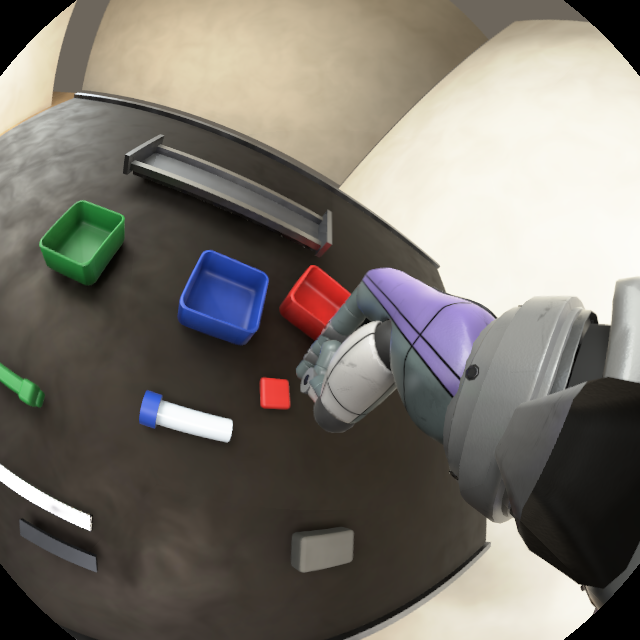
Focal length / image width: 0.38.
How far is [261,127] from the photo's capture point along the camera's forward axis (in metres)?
2.273

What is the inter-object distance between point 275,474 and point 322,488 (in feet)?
0.174

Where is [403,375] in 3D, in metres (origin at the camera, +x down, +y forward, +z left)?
(0.017, 0.071, -0.026)

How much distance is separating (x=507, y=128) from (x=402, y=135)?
1.059 meters

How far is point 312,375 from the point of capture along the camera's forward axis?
0.140m

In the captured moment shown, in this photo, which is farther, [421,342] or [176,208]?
[176,208]

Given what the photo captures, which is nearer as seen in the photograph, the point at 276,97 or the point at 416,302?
the point at 416,302

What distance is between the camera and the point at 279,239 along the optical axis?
0.339 meters

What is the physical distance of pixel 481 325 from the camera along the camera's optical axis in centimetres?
6.0

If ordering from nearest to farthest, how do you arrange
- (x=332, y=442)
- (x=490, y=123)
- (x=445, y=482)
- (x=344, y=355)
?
(x=344, y=355)
(x=332, y=442)
(x=445, y=482)
(x=490, y=123)

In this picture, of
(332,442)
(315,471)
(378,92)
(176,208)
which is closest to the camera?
(315,471)

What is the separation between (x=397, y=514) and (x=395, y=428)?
0.120 metres

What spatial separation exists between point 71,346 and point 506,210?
1.096 m

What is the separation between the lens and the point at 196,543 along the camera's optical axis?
0.115 m

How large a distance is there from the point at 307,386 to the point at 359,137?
3.245 metres

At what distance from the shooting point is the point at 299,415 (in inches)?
9.02

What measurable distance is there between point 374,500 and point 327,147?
3.311 metres

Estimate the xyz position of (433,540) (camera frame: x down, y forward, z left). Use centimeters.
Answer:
(32.9, 22.6, -16.9)

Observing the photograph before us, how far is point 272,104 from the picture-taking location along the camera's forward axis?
202.3cm

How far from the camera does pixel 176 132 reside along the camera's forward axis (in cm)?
32.9

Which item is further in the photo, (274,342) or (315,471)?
(274,342)

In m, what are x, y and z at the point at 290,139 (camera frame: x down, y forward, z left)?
(-2.255, 2.430, 0.369)

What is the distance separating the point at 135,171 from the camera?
0.211m
